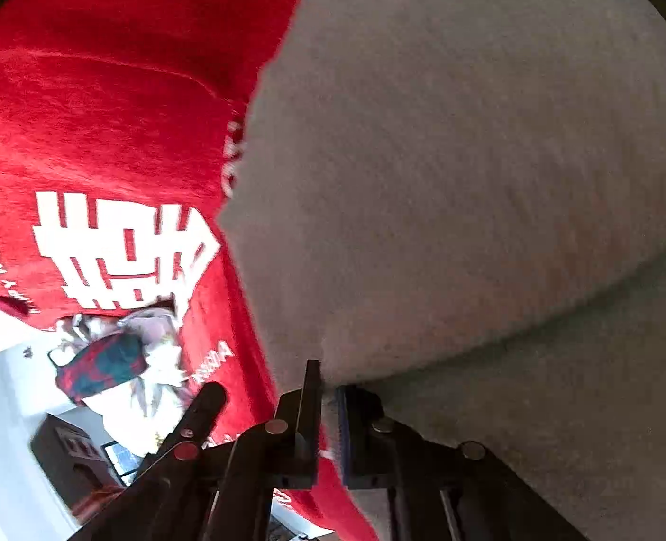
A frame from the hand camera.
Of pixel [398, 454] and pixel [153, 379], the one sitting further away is pixel [153, 379].
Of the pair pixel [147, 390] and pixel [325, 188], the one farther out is pixel [147, 390].
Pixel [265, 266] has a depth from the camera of 6.8 in.
